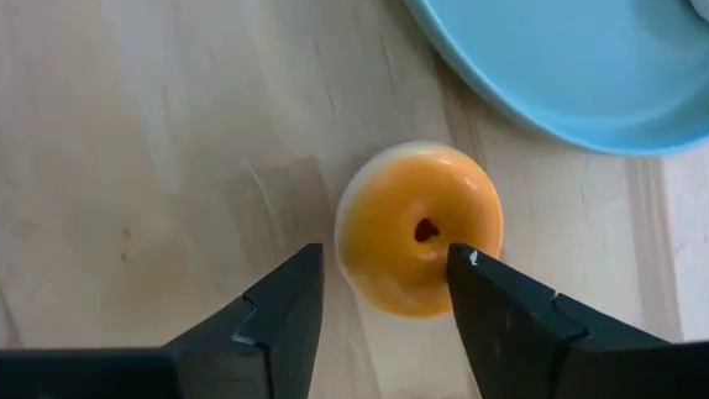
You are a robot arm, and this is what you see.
* **the bare table at pixel (136,162) camera range (cm):** 10.5
* **the teal plate at pixel (556,62) camera range (cm):** 13.0
* **the point at (106,211) camera range (cm):** 10.4
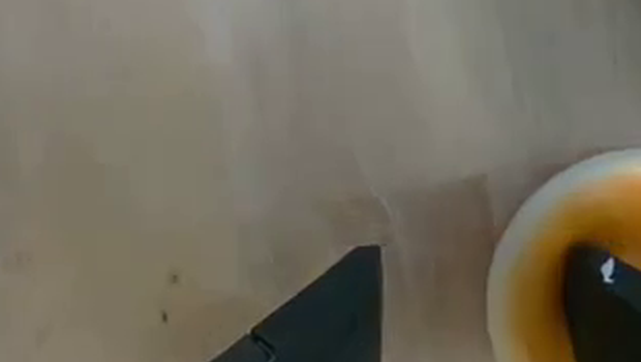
* **the point at (592,9) camera range (cm):** 11.3
* **the point at (166,7) camera range (cm):** 11.0
* **the point at (29,135) camera range (cm):** 11.1
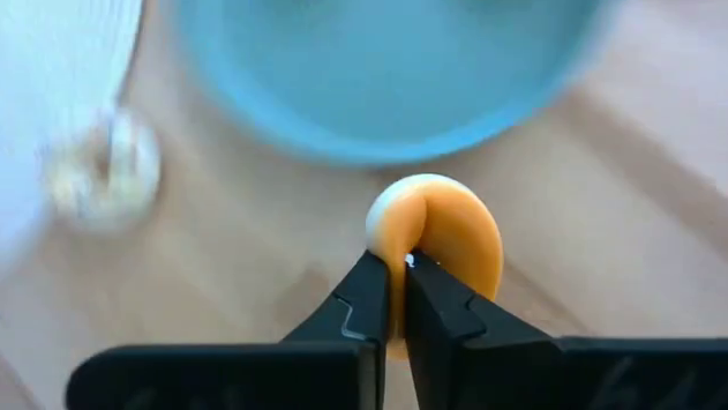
* **the tiny orange donut at pixel (441,241) camera range (cm):** 10.3
* **the point at (466,268) camera range (cm):** 10.5
* **the point at (217,277) camera range (cm):** 16.6
